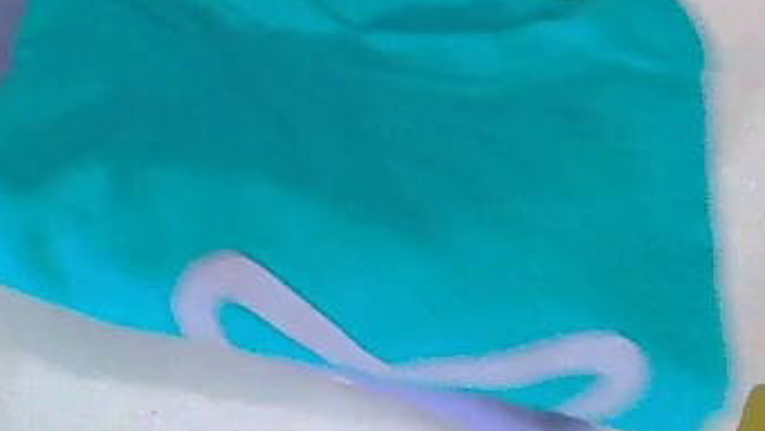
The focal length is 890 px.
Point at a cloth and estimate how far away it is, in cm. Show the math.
Location: (395, 178)
Endpoints: (16, 62), (710, 217)
Size in the image = sqrt((710 - 16)^2 + (217 - 62)^2) = 711 px
Physical size: about 21.0 cm
Distance = focal length * physical size / size in the image = 890 * 21.0 / 711 = 26.3 cm
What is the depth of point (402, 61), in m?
0.273
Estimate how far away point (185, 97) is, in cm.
24.5
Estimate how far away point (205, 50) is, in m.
0.258
